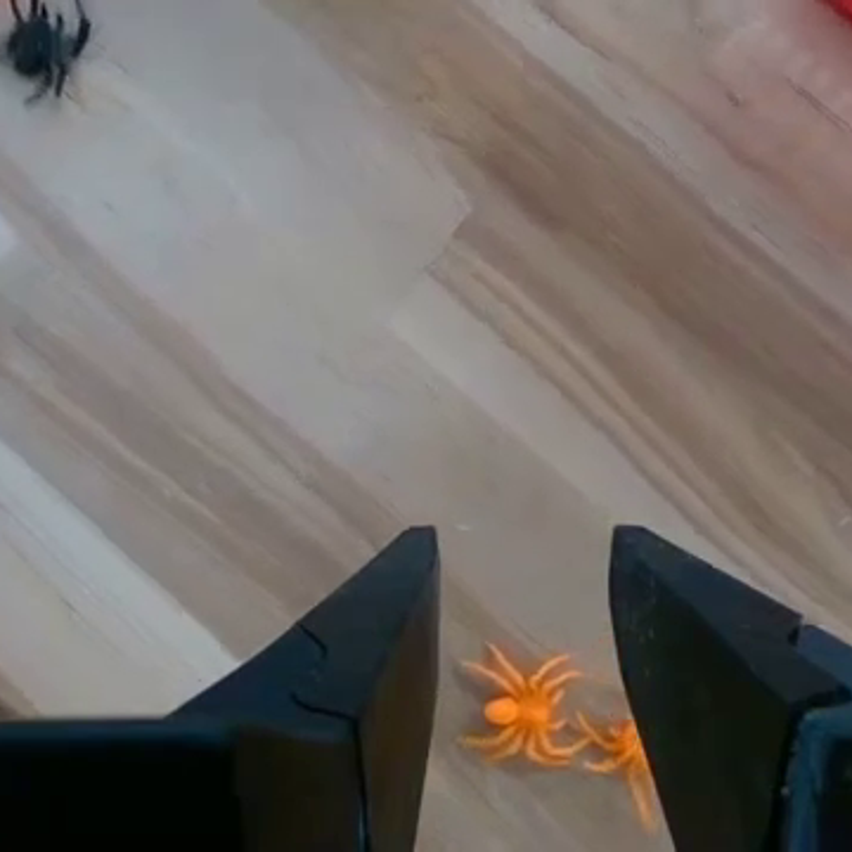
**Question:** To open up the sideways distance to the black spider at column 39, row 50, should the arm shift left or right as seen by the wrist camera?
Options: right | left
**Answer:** right

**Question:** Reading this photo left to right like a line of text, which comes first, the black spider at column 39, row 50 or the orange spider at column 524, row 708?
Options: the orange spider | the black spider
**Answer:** the black spider

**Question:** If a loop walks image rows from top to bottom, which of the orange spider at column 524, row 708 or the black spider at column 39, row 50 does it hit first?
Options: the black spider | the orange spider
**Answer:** the black spider

